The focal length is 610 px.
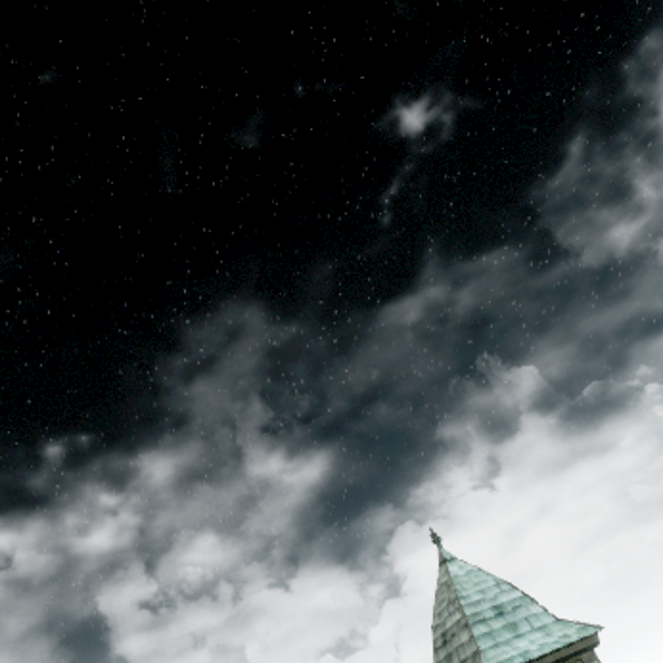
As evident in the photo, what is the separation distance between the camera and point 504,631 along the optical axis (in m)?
23.2

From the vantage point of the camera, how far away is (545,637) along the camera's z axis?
23.0 m

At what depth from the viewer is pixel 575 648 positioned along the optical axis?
22.8 m

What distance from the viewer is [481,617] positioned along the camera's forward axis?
23.6 meters

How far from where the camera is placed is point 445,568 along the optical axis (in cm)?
2624
